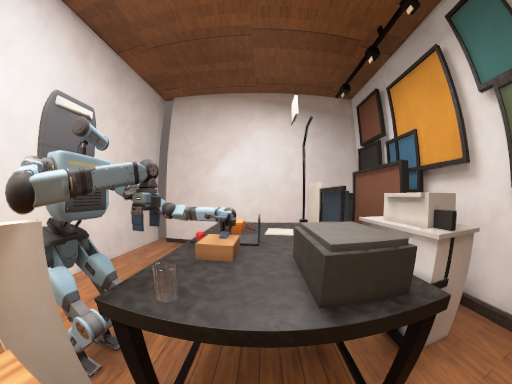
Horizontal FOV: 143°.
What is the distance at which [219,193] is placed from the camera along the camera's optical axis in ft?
13.45

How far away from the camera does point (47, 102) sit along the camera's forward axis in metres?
0.56

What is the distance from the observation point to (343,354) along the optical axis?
77.7 cm

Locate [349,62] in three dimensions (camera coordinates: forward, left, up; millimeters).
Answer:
(2691, -1561, 2162)

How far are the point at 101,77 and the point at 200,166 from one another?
2.61 meters

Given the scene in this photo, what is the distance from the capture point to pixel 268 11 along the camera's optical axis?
5.919 ft

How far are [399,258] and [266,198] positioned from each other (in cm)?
366.1

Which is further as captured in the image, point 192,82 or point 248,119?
point 248,119

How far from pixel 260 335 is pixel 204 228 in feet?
12.90

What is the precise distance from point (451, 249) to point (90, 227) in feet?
12.19

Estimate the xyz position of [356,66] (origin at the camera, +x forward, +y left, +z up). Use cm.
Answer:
(276.1, -172.8, 215.8)

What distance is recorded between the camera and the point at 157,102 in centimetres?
390.7

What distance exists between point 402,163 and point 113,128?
151.90 inches

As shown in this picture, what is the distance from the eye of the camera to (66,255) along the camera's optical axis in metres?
0.71

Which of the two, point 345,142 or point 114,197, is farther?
point 345,142

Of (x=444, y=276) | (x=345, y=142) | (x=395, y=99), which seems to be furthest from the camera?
(x=345, y=142)

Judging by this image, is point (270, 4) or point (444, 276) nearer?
point (444, 276)

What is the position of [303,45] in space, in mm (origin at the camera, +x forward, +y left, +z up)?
(2444, -706, 2179)

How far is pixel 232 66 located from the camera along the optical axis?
10.122ft

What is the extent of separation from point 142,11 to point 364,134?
4083 mm

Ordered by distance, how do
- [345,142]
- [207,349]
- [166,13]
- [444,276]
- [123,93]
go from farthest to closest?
[345,142], [123,93], [166,13], [207,349], [444,276]

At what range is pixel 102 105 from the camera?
2.23 m

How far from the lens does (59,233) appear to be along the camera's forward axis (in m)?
0.69
